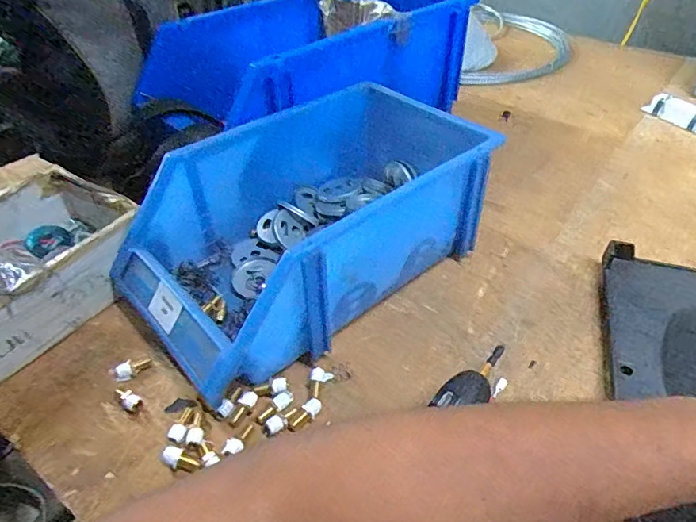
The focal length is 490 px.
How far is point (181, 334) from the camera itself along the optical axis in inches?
15.76

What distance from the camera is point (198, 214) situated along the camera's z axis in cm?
49.0

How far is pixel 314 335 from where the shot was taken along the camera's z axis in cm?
40.7

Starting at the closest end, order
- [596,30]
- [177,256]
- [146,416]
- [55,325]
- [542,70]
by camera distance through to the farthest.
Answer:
[146,416] → [55,325] → [177,256] → [542,70] → [596,30]

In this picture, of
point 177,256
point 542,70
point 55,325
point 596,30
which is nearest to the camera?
point 55,325

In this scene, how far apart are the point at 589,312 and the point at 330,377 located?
25.7 cm

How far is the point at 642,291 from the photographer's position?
467 millimetres

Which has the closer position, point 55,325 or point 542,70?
point 55,325

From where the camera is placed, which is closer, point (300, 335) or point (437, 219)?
point (300, 335)

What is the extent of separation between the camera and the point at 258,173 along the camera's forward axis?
51.8cm

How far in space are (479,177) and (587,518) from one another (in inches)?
11.99

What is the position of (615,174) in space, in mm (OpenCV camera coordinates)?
(355, -115, 651)

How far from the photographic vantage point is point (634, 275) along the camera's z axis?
1.581ft

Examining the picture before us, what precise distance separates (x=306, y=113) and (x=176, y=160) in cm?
15.0

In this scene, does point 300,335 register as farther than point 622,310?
No

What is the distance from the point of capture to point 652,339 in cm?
42.6

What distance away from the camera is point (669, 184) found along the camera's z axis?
635mm

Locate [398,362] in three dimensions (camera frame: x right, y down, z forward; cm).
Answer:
(4.4, 9.0, 43.3)

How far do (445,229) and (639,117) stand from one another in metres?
0.514

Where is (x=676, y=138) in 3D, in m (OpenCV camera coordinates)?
(0.488, -0.182, 0.729)

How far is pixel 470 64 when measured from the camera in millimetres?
931

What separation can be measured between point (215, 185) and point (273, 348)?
194mm

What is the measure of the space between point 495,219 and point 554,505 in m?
0.391
